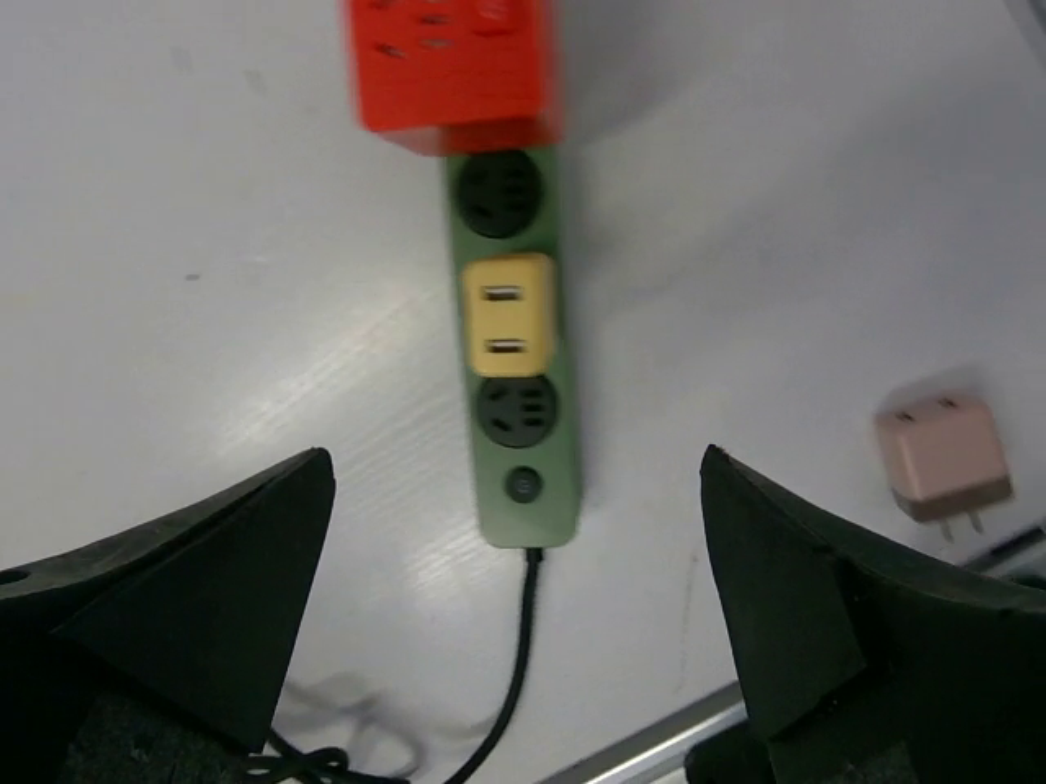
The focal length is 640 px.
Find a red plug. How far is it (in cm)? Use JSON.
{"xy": [455, 74], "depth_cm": 19.1}
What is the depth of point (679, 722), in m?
0.334
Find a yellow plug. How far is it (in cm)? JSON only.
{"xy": [510, 289], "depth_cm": 21.8}
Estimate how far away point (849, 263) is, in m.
0.279
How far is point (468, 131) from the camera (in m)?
0.211
